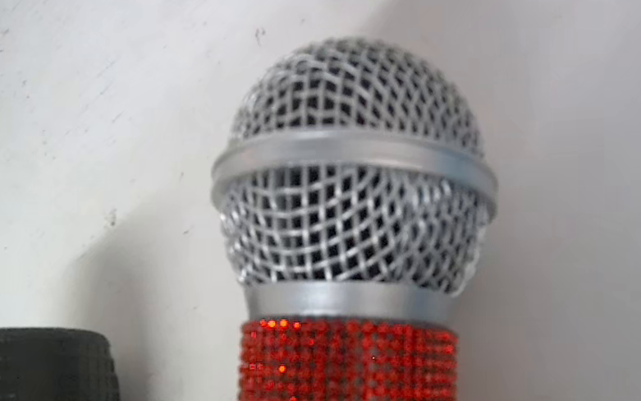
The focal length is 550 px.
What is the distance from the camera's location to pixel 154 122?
0.180m

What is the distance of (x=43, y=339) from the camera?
0.132m

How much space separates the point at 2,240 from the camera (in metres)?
0.205

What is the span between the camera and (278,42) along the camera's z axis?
0.535ft

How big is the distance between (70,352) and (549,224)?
0.114 meters

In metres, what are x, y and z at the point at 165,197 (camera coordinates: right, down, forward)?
(-0.045, 0.000, 0.169)

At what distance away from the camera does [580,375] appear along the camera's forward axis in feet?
0.328

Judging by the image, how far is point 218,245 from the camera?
154mm

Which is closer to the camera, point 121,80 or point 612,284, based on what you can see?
point 612,284

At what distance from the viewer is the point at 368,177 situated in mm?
83

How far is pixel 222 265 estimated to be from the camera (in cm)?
15.1

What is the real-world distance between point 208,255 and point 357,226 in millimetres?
82

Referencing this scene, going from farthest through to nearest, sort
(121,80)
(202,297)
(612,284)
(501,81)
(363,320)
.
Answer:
(121,80)
(202,297)
(501,81)
(612,284)
(363,320)

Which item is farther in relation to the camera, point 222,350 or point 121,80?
point 121,80

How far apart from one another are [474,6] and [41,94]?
159 millimetres

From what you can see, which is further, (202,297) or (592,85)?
(202,297)

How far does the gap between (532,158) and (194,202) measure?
93 mm

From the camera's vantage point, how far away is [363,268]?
0.082m

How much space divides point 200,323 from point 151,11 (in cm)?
10.0

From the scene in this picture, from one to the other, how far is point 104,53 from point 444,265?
0.518 ft

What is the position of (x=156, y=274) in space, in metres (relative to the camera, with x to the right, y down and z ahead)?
(-0.047, 0.021, 0.162)

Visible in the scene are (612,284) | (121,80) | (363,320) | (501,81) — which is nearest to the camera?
(363,320)

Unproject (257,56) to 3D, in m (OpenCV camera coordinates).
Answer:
(-0.017, -0.036, 0.166)
